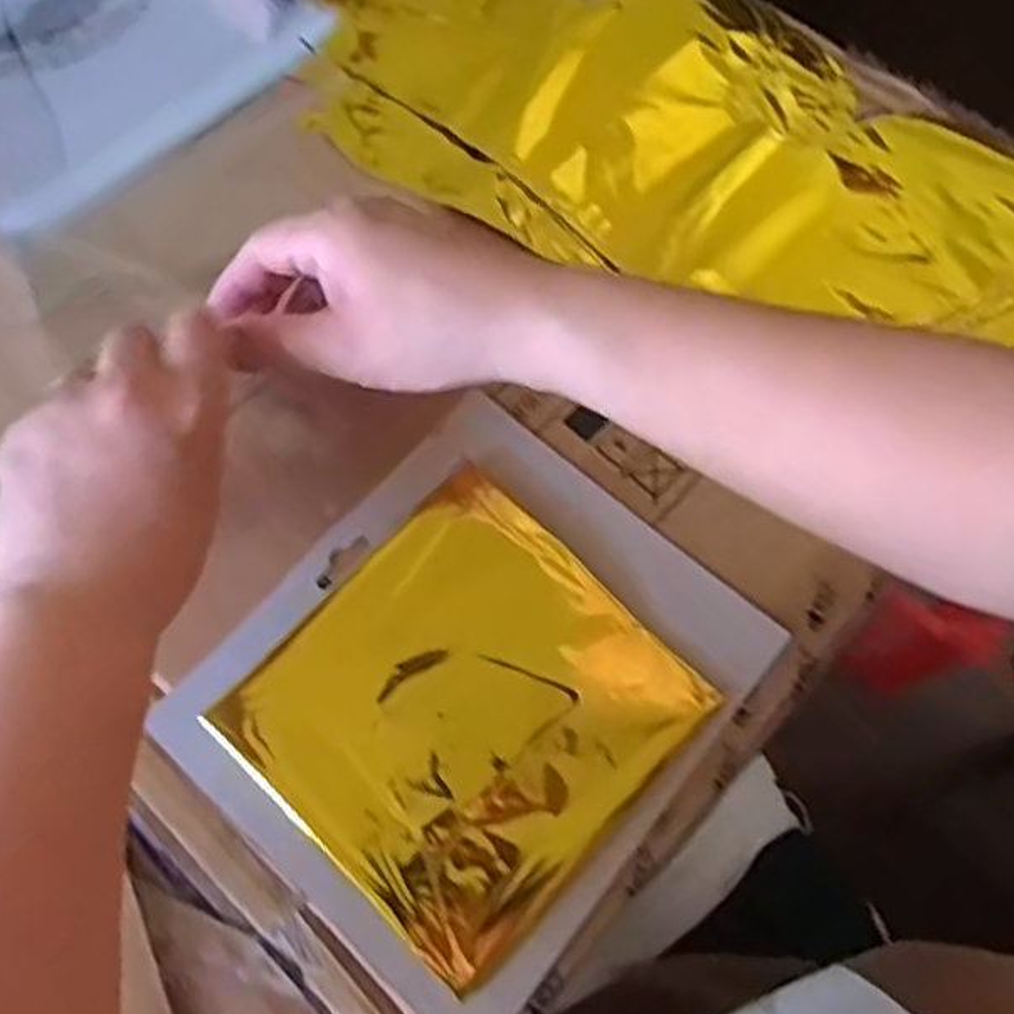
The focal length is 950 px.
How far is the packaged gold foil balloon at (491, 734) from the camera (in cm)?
35.2
